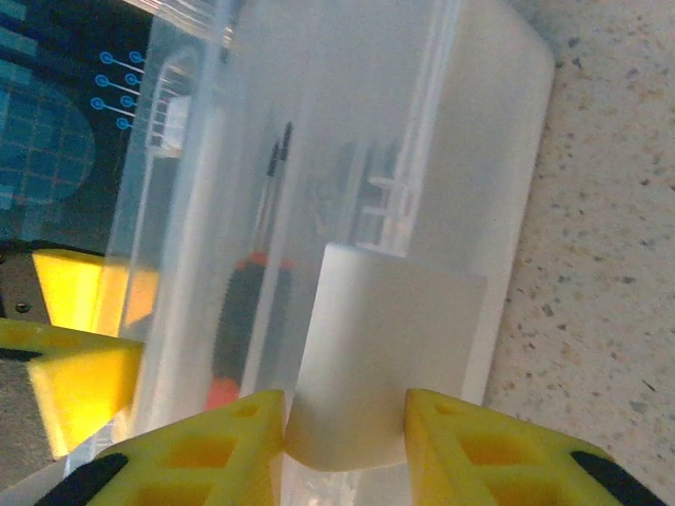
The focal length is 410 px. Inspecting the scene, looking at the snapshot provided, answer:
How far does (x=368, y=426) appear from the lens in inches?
3.54

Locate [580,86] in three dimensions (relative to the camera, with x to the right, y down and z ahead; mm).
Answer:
(90, -64, 153)

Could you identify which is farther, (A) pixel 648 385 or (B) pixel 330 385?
(A) pixel 648 385

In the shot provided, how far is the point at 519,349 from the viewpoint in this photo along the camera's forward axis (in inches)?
6.17

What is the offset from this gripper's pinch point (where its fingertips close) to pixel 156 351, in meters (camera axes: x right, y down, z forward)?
(-0.063, -0.003, 0.045)

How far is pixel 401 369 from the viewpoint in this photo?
0.095 meters

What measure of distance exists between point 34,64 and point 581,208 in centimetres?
74.1

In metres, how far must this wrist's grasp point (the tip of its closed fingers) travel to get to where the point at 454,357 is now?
0.035

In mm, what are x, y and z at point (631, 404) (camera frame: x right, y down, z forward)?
(90, 45, 125)

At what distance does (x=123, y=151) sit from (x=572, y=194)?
69.9cm

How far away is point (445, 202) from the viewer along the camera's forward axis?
131 millimetres

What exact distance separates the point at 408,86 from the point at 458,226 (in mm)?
47

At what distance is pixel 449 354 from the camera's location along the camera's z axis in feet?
0.354

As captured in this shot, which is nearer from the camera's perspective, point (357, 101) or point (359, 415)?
point (359, 415)

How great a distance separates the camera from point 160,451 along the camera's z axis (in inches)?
2.55

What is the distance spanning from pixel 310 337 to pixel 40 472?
104 mm

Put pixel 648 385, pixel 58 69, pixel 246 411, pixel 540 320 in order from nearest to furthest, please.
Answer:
pixel 246 411
pixel 648 385
pixel 540 320
pixel 58 69

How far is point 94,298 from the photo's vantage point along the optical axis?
0.696 ft

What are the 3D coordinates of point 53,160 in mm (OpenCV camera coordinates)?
(-435, -147, 621)

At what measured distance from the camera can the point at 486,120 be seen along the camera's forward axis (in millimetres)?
137

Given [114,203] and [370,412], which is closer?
[370,412]

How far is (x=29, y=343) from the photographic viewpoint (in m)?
0.127

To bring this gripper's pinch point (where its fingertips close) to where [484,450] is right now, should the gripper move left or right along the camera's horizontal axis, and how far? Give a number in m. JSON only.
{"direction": "right", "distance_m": 0.024}

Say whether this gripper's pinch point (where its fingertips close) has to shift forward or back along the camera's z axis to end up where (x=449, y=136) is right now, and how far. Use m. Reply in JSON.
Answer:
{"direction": "forward", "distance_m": 0.034}

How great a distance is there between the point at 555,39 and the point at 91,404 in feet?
0.710

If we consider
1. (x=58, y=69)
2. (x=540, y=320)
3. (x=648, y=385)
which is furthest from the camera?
(x=58, y=69)

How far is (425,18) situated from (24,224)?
69.6 centimetres
